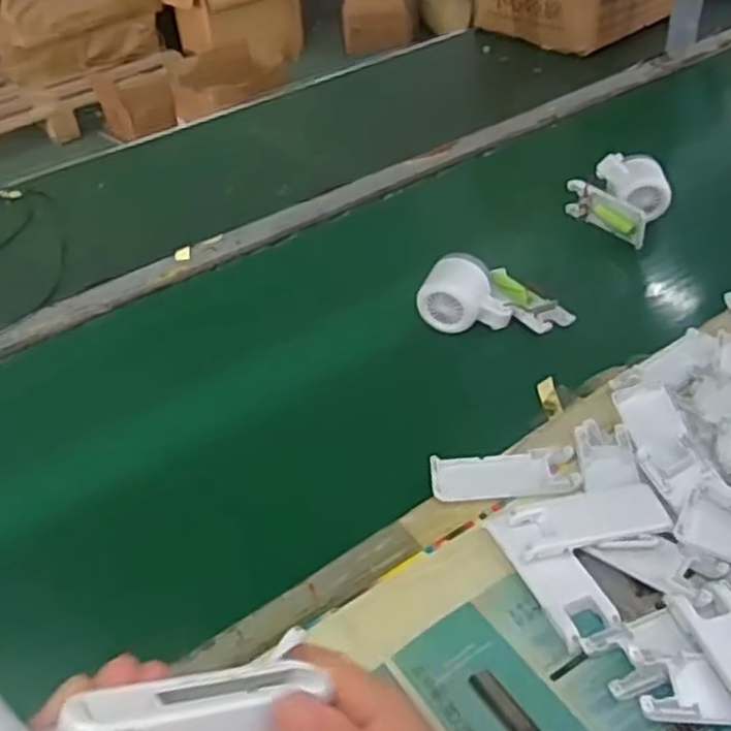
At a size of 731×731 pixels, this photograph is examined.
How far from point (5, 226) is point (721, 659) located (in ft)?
2.84

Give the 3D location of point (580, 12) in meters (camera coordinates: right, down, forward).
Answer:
(0.310, -0.508, 1.125)

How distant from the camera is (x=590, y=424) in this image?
0.59 metres

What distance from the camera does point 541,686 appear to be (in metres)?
0.46

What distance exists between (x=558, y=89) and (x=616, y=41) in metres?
0.16

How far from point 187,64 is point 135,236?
1881mm

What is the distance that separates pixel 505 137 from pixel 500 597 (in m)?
0.66

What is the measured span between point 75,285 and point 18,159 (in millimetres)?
2105

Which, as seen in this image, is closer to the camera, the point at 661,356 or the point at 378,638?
the point at 378,638

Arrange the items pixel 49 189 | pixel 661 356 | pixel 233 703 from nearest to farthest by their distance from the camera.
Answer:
pixel 233 703, pixel 661 356, pixel 49 189

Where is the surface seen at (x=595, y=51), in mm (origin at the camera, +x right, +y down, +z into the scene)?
(339, -464, 1152)

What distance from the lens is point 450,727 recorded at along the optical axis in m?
0.45

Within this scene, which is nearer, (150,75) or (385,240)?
(385,240)

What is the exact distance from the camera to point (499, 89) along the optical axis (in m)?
1.08

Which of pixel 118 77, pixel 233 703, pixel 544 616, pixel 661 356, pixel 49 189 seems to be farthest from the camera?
pixel 118 77

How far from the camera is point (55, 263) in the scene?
2.841 feet

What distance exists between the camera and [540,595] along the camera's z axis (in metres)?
0.49

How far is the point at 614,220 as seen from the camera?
81.2 cm

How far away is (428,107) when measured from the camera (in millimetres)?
1235

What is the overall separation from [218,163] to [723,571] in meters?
0.74

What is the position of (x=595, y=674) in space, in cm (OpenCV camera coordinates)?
(13.4, 18.1, 45.7)

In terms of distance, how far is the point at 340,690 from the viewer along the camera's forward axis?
309mm

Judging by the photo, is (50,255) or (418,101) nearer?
(50,255)
